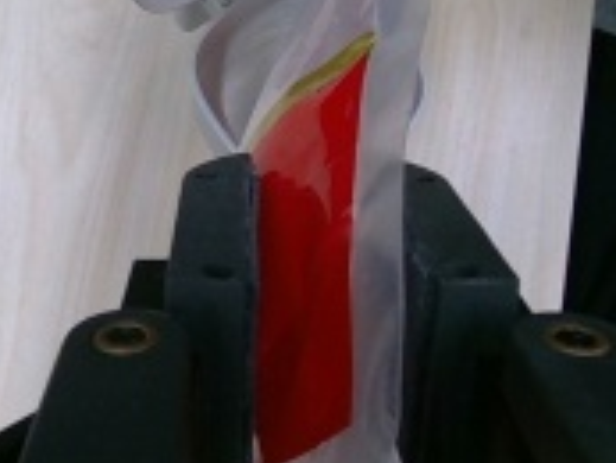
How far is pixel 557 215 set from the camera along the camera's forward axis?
1.236ft

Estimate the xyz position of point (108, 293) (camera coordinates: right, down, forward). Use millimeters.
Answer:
(-93, 29, 354)

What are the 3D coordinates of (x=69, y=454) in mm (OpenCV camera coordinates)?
(-19, 18, 61)

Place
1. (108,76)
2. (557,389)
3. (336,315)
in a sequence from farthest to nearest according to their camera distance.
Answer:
(108,76), (336,315), (557,389)

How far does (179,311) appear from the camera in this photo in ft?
0.277

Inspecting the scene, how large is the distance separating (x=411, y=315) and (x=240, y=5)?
20.5 centimetres

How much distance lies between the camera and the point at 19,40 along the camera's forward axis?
367 millimetres

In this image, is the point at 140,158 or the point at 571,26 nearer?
the point at 140,158

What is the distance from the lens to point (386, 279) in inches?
3.48

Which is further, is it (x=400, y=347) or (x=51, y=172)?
(x=51, y=172)

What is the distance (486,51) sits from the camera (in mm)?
386

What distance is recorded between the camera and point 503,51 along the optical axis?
38.7 centimetres

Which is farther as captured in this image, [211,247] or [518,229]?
[518,229]

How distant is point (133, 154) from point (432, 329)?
298mm

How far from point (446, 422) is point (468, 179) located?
0.296 metres

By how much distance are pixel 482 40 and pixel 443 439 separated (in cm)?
32.6

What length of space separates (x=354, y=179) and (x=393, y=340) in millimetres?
19

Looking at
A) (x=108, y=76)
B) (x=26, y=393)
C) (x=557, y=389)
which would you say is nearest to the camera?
(x=557, y=389)

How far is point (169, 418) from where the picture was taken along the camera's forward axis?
0.066m

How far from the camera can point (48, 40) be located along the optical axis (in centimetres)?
36.8

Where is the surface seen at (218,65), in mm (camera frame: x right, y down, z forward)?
(-32, -59, 276)

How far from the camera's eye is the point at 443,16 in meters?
0.386
